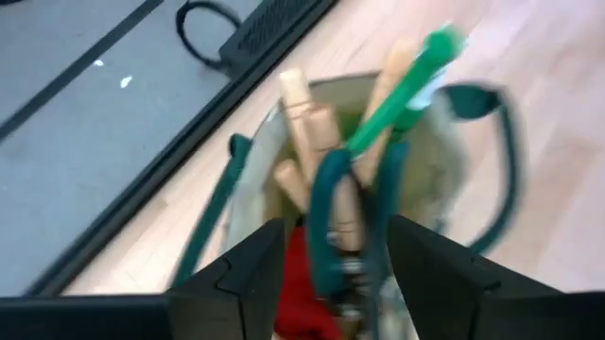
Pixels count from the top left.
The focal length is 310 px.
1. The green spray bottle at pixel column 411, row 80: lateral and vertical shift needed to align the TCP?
43 millimeters right / 47 millimeters up
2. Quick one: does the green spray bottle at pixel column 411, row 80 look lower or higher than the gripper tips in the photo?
higher
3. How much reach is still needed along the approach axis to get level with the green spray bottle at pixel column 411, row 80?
approx. 62 millimeters
